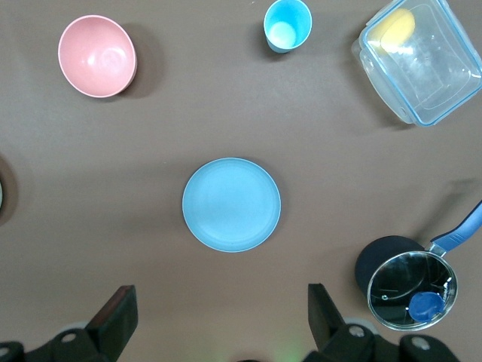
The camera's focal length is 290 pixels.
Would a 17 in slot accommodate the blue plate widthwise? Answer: yep
